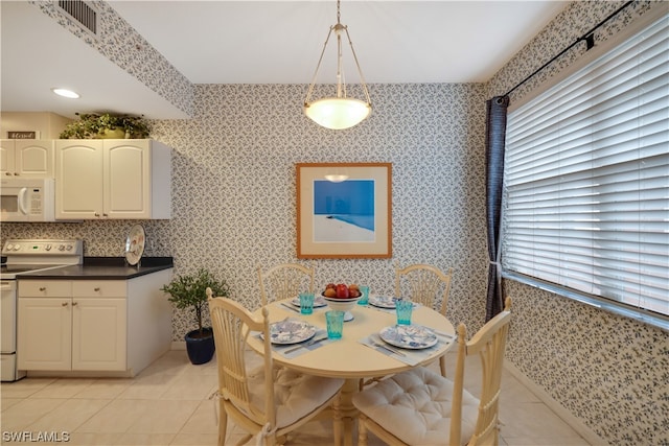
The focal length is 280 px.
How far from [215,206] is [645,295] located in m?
3.23

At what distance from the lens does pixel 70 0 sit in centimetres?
159

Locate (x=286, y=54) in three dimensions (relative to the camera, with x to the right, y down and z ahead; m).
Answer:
(-0.41, -1.44, 2.38)

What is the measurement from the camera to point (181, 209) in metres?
2.91

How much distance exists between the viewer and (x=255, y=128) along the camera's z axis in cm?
290

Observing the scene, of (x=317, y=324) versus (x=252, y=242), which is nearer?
(x=317, y=324)

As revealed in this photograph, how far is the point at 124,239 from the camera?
2.91 metres

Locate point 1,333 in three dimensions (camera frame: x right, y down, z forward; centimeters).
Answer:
(-267, 89, 223)

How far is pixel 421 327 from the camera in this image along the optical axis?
154 centimetres

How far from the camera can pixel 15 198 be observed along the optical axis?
104 inches

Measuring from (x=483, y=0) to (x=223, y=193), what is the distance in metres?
2.66

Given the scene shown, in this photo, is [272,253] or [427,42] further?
[272,253]

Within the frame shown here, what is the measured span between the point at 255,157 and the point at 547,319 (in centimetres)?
290

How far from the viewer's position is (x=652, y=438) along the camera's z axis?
4.42 feet

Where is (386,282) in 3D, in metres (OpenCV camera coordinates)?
(0.54, 0.62, 2.88)

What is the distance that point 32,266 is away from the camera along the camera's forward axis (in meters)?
2.69

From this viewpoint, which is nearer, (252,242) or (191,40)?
(191,40)

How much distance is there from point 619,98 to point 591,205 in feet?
1.98

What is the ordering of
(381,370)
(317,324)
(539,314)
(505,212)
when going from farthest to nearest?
(505,212), (539,314), (317,324), (381,370)

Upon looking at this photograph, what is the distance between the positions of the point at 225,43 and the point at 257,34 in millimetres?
304

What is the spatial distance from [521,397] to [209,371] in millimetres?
2582

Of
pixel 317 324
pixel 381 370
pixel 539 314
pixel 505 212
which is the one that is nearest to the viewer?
pixel 381 370

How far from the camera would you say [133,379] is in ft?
7.71
